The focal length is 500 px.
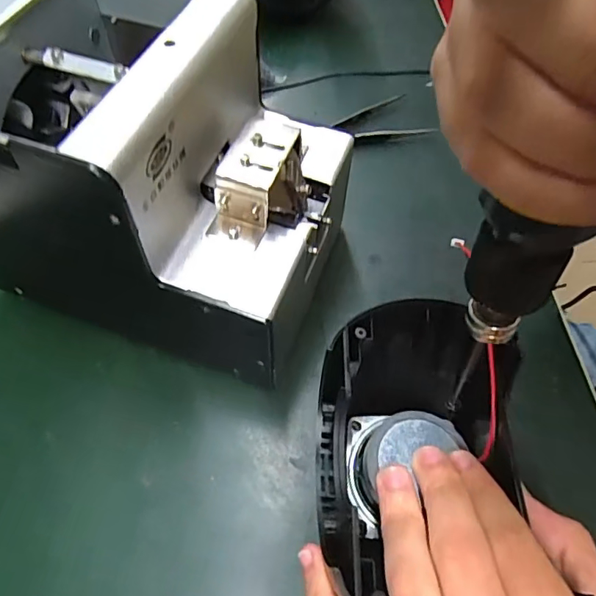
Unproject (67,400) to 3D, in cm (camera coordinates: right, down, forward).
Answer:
(-12.4, 5.5, 27.2)

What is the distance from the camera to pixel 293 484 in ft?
0.825

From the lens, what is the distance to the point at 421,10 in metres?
0.469

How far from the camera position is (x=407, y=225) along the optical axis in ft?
1.102

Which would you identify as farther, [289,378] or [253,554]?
[289,378]

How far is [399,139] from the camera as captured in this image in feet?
1.235

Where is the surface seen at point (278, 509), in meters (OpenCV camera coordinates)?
(-0.009, 0.102, 0.246)

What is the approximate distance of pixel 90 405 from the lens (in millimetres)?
270

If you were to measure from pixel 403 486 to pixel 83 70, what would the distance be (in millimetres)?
212

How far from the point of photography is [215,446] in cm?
26.1

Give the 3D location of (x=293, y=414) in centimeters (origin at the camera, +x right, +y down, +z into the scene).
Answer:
(-0.2, 6.1, 26.8)

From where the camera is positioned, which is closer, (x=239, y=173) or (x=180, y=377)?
(x=239, y=173)

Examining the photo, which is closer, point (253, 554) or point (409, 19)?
point (253, 554)

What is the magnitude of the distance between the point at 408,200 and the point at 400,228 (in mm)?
27

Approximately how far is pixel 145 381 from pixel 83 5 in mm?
193

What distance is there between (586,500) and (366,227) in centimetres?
19.5

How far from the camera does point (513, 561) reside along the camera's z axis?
155 millimetres

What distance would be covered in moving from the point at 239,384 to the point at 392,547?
0.127 metres

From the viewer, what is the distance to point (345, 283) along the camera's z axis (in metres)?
0.310

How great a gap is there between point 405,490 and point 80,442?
16.8cm

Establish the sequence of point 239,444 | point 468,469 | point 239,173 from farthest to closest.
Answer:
point 239,444, point 239,173, point 468,469

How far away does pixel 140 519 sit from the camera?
245 millimetres

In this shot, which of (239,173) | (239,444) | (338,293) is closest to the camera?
(239,173)
